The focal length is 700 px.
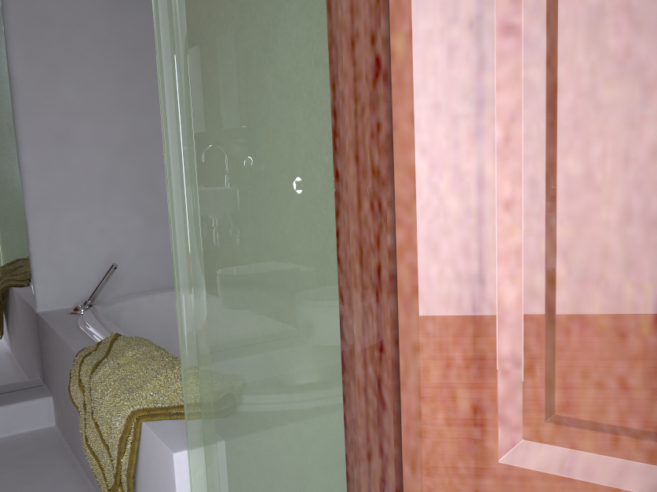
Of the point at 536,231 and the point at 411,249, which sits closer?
the point at 536,231

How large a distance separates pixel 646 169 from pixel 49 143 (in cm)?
287

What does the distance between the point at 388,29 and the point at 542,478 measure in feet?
1.24

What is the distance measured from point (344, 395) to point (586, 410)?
1.03 feet

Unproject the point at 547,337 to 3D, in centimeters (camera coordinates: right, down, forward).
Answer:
(16, 7, 52)

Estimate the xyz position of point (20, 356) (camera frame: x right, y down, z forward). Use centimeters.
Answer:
(-131, 47, 294)

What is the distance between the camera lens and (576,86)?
479 mm

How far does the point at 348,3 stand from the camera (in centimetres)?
62

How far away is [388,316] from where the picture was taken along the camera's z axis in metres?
0.62

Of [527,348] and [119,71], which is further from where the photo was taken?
[119,71]

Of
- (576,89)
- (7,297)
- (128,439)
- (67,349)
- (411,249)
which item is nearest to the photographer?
(576,89)

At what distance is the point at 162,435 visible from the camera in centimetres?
158

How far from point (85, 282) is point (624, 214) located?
2905mm

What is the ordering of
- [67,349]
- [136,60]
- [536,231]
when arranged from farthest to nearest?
[136,60] → [67,349] → [536,231]

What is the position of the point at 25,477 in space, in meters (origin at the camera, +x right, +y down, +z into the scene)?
(-1.06, 0.81, 2.40)

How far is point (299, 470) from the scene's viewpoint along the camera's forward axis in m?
1.10

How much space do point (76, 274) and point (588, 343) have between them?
2.86m

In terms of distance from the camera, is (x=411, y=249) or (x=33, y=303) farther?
(x=33, y=303)

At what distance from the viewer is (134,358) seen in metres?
2.02

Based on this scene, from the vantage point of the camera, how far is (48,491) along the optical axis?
90.1 inches

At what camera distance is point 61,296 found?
3023 millimetres

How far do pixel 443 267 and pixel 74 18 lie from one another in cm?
285

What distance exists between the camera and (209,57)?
4.03 ft
